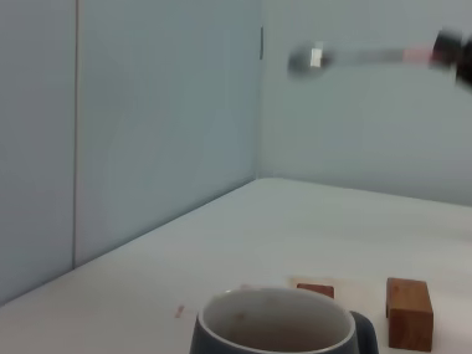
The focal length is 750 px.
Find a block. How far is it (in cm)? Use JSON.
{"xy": [409, 307], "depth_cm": 54.1}
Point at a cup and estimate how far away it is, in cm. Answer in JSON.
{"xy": [257, 337], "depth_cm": 40.6}
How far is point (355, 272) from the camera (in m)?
0.688
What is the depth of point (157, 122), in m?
0.798
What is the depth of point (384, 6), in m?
0.966
